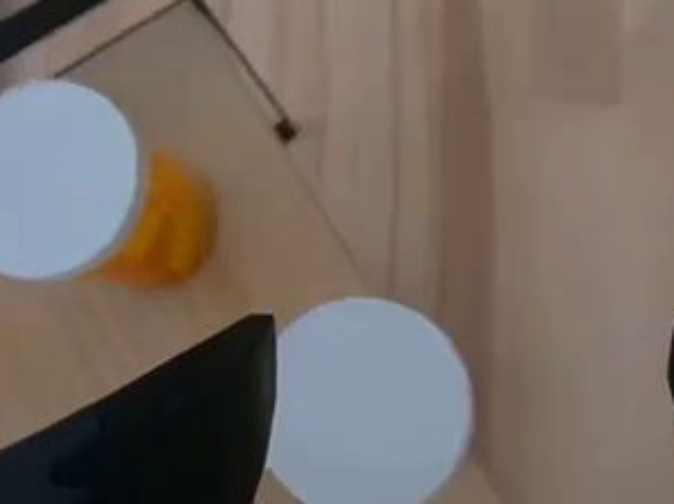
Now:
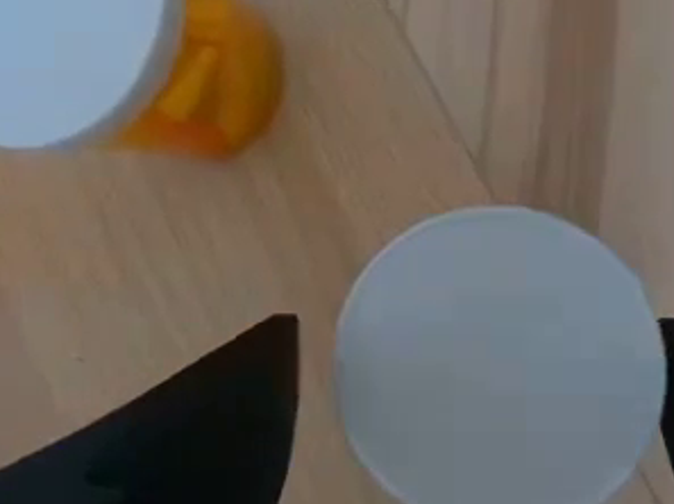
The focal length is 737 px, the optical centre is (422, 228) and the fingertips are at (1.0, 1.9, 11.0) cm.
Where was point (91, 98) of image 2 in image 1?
[83, 243]
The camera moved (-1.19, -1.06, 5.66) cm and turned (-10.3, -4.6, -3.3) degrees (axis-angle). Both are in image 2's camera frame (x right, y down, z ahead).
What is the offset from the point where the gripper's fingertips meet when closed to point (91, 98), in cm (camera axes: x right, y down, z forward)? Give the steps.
In image 1: (83, 243)
Lens distortion: small
With the camera's turn undone = (83, 243) rotated by (10.3, 4.6, 3.3) degrees = (152, 94)
Disparity in x = 152 − 91 = 61 px
Pixels from centre = 152 − 422 = -270 px
Depth = (focal length × move right − pixels from centre × move ahead) ÷ disparity = (737 × (-1.19) − (-270) × 5.66) ÷ 61 = (-877.03 − (-1528.2)) ÷ 61 = 651.17 ÷ 61 = 10.7 cm
Right of the camera = (x − centre x) × depth ÷ focal length = (91 − 422) × 10.7 ÷ 737 = -4.8 cm
Down from the camera = (y − centre y) × depth ÷ focal length = (98 − 228) × 10.7 ÷ 737 = -1.9 cm
Offset = (right, down, depth) − fingertips = (-4.8, -1.9, 10.7) − (1.0, 1.9, 11.0) = (-5.8, -3.8, -0.3) cm
Would closing now pinch that exact spot? no
